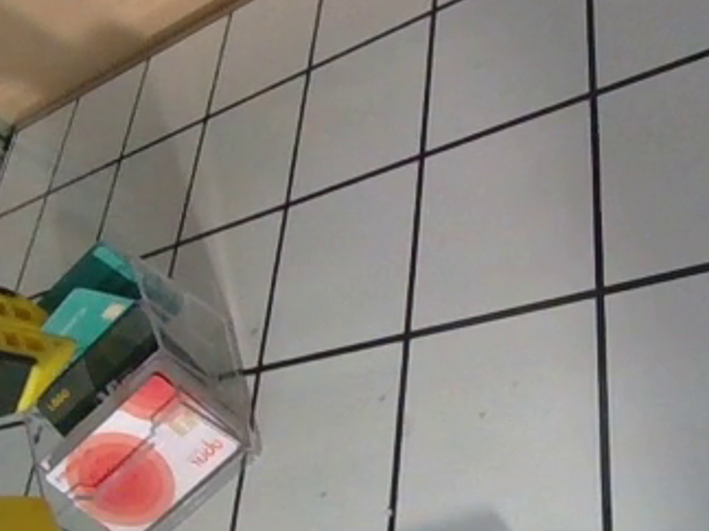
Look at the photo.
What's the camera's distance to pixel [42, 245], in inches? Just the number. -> 27.9
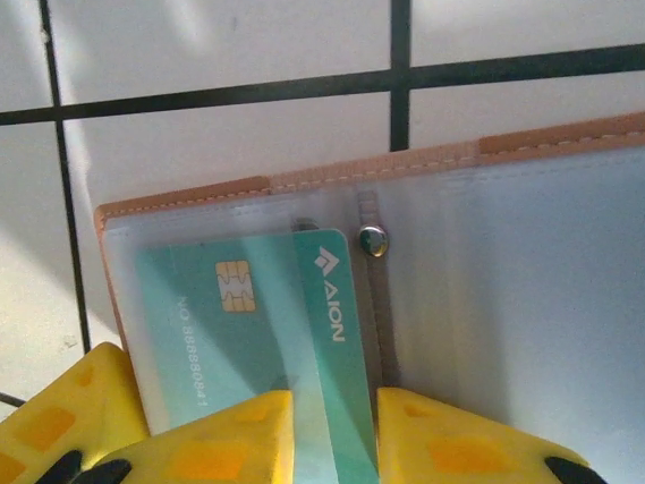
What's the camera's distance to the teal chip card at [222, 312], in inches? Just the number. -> 3.7
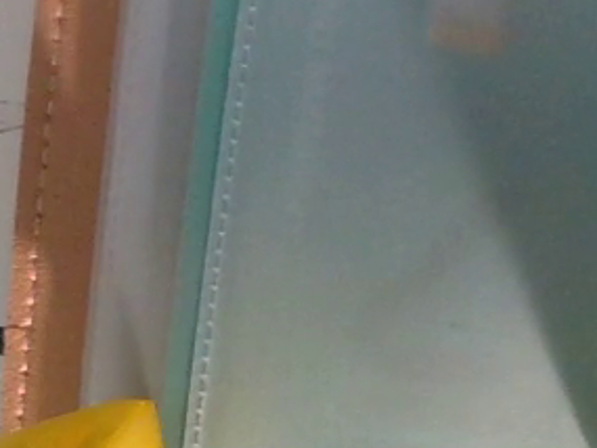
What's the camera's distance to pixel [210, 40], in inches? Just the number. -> 3.7
